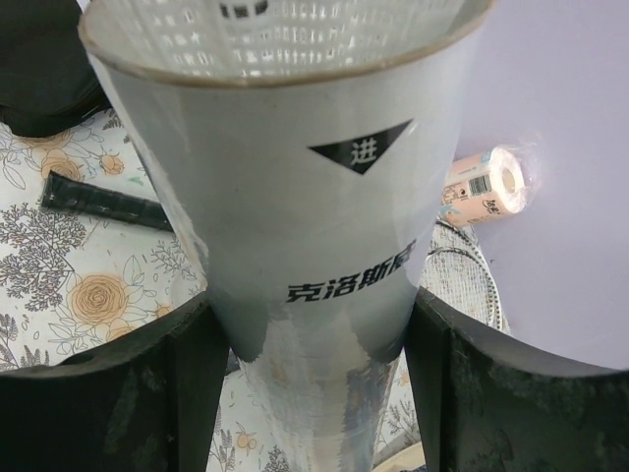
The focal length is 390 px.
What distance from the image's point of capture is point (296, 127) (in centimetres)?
5.5

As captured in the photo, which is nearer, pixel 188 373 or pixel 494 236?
pixel 188 373

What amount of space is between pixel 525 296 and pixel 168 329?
2.333 ft

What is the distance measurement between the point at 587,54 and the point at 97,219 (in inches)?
24.64

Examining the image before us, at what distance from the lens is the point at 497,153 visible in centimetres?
56.9

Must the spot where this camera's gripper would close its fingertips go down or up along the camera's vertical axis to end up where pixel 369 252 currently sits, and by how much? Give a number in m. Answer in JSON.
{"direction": "up", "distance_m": 0.017}

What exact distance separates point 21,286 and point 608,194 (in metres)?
0.692

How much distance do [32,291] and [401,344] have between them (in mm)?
283

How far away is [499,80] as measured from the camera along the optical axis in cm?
60.1

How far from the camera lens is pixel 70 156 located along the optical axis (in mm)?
315

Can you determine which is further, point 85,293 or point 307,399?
point 85,293

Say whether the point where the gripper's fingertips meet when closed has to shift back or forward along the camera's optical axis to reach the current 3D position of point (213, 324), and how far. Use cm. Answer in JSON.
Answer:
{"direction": "back", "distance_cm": 3.1}

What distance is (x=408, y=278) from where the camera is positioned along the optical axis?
96mm

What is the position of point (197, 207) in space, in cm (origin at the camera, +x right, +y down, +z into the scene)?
(-2.2, -0.6, 7.0)

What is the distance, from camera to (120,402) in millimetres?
64

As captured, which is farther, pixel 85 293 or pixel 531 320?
pixel 531 320

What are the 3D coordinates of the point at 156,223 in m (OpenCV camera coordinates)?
(-0.138, -0.014, 0.328)

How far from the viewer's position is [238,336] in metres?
0.108

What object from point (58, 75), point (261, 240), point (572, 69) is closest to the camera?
point (261, 240)

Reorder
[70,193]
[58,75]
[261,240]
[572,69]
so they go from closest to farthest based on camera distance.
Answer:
[261,240] → [70,193] → [58,75] → [572,69]

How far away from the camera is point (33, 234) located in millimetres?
288

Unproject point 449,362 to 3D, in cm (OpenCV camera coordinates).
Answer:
(3.1, 2.9, 9.1)

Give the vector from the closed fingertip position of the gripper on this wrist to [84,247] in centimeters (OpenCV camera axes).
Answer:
(-18.7, -1.4, 15.8)

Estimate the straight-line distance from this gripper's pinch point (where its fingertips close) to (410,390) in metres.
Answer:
0.413

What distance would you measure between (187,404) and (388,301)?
0.057 metres

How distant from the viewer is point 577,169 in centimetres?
56.2

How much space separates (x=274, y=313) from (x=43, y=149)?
313mm
